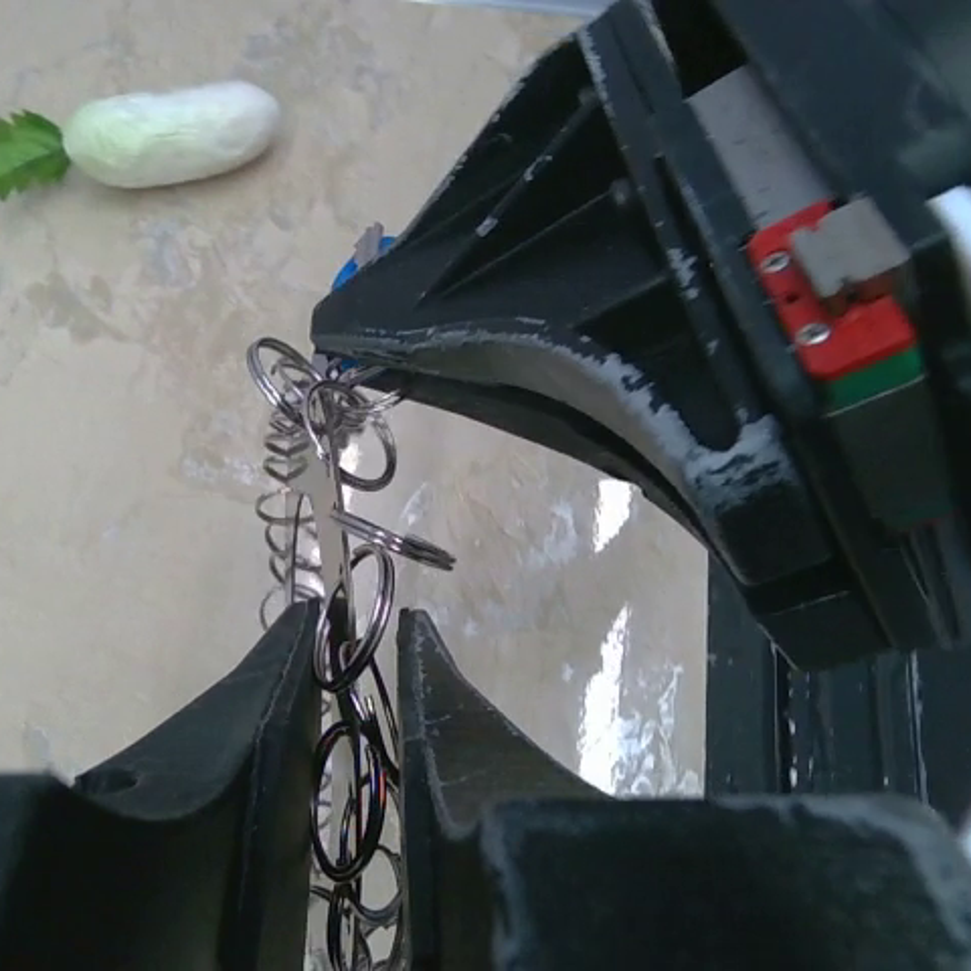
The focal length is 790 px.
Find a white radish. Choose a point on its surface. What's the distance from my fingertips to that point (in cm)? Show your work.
Where the fingertips would meet: at (359, 622), depth ≈ 14.8 cm
White radish: at (191, 132), depth ≈ 46.6 cm
Forward = object depth − fingertip depth = 46.6 − 14.8 = 31.8 cm
Right of the fingertips ≈ -11.8 cm
Down from the fingertips ≈ -23.8 cm
Straight-line distance = √(forward² + right² + down²) = √(31.8² + (-11.8)² + (-23.8)²) = 41.4 cm
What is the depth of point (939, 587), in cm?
9.5
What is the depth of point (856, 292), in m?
0.068
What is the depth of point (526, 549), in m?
0.425
